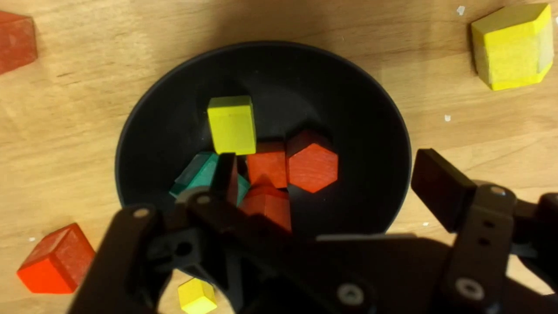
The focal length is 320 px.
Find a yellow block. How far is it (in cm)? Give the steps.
Pixel: (229, 109)
Edges: (210, 128), (254, 123)
Span in pixels = sqrt((254 - 210)^2 + (128 - 123)^2) = 44 px
Physical span ≈ 2.8 cm
Depth = focal length * physical span / span in pixels = 320 * 2.8 / 44 = 20.4 cm
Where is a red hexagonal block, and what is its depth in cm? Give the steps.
Pixel: (312, 159)
Edges: (312, 131), (312, 192)
Span in pixels = 192 - 131 = 61 px
Physical span ≈ 4.4 cm
Depth = focal length * physical span / span in pixels = 320 * 4.4 / 61 = 23.1 cm
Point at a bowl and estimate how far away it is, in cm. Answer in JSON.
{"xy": [314, 93], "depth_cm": 21.9}
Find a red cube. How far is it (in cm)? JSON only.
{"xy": [53, 269], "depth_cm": 23.6}
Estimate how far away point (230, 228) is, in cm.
9.1
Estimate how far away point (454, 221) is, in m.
0.12
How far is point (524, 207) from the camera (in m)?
0.11
